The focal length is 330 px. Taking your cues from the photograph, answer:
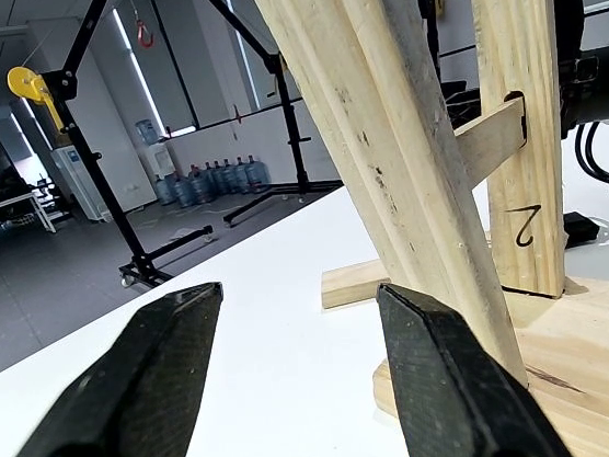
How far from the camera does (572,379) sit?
0.15 metres

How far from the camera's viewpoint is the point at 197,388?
78 millimetres

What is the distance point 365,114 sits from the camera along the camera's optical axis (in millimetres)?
107

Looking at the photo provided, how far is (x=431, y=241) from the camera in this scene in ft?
0.38

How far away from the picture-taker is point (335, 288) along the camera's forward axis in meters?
0.30

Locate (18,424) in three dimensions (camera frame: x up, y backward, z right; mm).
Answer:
(-161, -257, -236)

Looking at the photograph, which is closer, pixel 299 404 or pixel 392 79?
pixel 392 79

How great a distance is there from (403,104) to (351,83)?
1.7 cm

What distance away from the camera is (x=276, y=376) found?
0.24 meters

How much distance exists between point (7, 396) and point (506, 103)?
1.519 feet

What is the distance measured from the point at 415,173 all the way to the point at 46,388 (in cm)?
36.9

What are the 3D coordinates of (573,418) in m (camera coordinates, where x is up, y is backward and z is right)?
(-0.081, -0.133, 0.115)

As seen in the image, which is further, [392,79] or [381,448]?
[381,448]

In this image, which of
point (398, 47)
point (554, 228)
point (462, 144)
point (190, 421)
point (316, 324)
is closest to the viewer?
point (190, 421)

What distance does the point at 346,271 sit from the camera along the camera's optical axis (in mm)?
320

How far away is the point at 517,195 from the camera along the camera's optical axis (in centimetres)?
20.6

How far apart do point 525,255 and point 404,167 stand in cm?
15.3

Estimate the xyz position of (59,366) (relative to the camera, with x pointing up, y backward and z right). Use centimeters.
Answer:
(-13.9, -32.4, -24.7)

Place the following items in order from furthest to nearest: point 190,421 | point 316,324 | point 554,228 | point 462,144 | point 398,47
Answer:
point 316,324 → point 554,228 → point 462,144 → point 398,47 → point 190,421

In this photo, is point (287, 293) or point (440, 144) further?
point (287, 293)

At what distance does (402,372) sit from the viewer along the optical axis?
3.06 inches

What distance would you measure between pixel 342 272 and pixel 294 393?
0.13 meters

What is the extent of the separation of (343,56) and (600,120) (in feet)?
0.85
